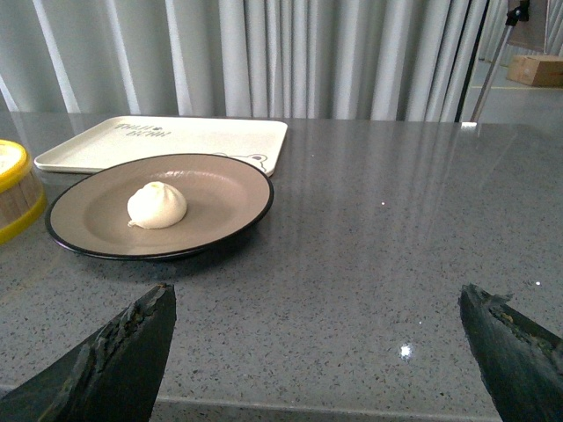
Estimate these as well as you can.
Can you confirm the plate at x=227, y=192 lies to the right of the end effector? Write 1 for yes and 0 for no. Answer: 0
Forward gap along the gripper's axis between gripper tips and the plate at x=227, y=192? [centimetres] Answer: 30.0 centimetres
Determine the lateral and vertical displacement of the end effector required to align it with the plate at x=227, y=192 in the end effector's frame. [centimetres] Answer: 7.4 centimetres to the left, 11.7 centimetres down
